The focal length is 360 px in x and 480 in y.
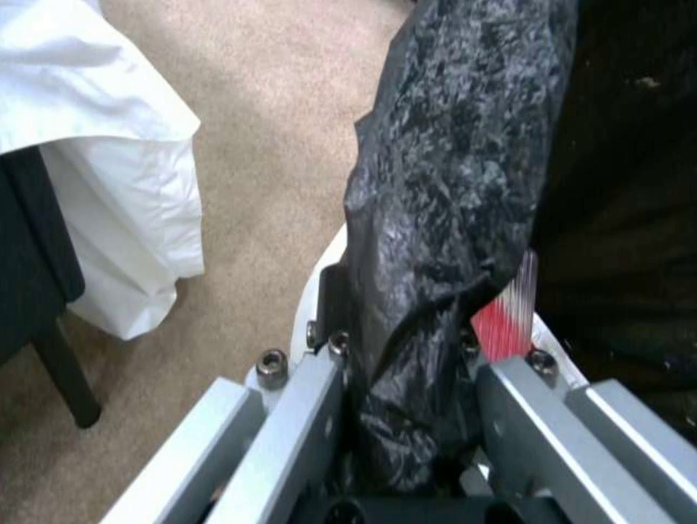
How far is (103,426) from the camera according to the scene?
1.411 ft

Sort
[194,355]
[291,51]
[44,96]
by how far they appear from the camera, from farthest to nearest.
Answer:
[291,51]
[194,355]
[44,96]

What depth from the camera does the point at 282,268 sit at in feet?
2.020

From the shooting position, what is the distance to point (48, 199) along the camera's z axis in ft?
0.810

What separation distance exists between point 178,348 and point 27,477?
0.179m

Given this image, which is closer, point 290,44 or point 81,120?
point 81,120

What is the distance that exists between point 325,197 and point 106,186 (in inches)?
18.84

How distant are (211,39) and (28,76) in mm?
831

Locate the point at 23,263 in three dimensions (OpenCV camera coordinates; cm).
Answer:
(-22.9, 0.1, 25.1)

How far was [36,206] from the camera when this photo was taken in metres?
0.240

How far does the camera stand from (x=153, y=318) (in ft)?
1.555

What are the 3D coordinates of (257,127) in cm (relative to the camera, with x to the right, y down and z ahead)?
(-19.7, -22.0, 78.4)

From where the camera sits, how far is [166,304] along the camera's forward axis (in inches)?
19.23

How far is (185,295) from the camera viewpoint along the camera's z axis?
540 millimetres

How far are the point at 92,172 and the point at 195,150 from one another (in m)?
0.455

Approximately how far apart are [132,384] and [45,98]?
348 mm

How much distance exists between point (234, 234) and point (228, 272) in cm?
6.5

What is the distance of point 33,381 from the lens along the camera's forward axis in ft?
1.418

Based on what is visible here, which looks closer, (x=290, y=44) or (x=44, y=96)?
(x=44, y=96)

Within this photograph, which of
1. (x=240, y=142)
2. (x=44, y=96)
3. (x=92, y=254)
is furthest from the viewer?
(x=240, y=142)

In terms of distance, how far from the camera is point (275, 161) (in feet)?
2.440

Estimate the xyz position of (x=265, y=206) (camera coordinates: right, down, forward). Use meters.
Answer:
(-0.156, -0.078, 0.675)

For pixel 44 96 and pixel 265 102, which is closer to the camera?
pixel 44 96
